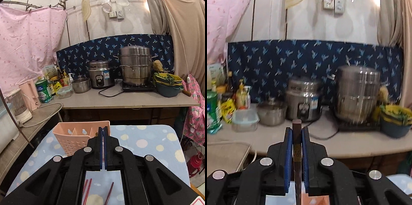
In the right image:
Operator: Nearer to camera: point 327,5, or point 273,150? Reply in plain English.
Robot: Point 273,150 sits closer.
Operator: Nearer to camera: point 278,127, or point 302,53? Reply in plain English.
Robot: Point 278,127 sits closer.
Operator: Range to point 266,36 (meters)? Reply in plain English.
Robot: Its depth is about 1.16 m.
